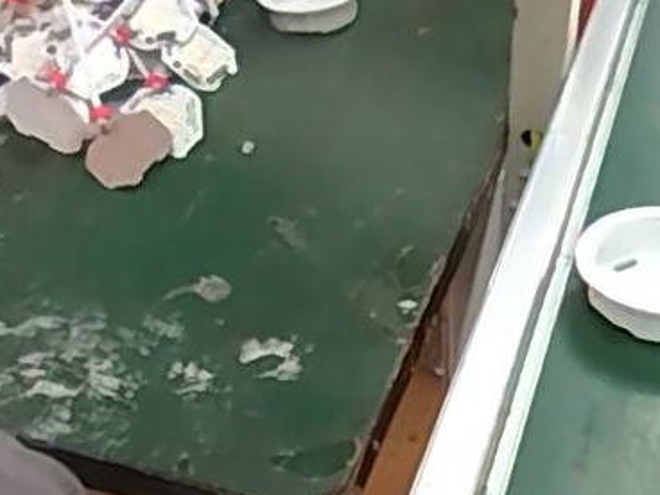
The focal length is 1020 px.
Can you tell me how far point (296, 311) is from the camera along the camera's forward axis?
19.29 inches

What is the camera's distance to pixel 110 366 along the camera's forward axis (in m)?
0.471

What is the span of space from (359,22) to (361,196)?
22.7cm

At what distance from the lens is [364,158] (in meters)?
0.592

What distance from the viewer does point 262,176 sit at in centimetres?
58.3

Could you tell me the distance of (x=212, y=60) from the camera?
66.9cm

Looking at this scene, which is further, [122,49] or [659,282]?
[122,49]

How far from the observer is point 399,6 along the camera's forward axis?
2.484 ft

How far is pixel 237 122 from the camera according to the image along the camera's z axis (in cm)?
63.0

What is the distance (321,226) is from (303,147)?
0.084 m

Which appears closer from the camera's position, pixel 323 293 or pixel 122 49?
pixel 323 293

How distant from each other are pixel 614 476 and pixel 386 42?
41.6cm

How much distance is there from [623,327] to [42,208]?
0.324 meters

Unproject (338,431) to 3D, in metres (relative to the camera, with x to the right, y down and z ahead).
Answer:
(0.003, 0.078, 0.430)

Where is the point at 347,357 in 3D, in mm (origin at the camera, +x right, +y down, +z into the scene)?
(8, 50, 465)

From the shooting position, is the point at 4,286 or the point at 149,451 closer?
the point at 149,451

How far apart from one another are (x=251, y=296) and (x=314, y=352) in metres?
0.053

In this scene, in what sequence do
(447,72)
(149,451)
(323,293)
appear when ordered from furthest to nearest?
(447,72) > (323,293) > (149,451)

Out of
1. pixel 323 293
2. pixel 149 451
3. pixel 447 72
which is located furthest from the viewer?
pixel 447 72

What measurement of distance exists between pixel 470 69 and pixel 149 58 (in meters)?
0.208

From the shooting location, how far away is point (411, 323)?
482 millimetres

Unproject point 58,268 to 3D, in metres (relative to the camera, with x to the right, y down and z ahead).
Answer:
(-0.141, 0.011, 0.533)

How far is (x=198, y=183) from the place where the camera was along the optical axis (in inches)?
22.89
